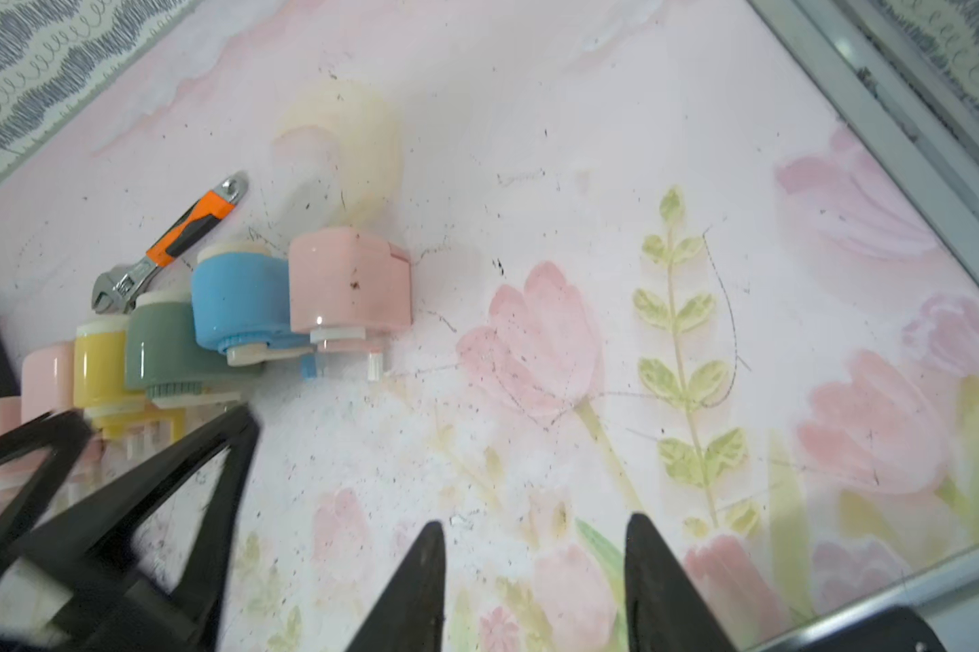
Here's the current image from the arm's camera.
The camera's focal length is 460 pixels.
How far away along the pointing direction is the pink pencil sharpener from the gripper fingertips, in inches? about 7.9 inches
Lateral offset, tool tip to the pink pencil sharpener, in inches? left by 4.6 inches
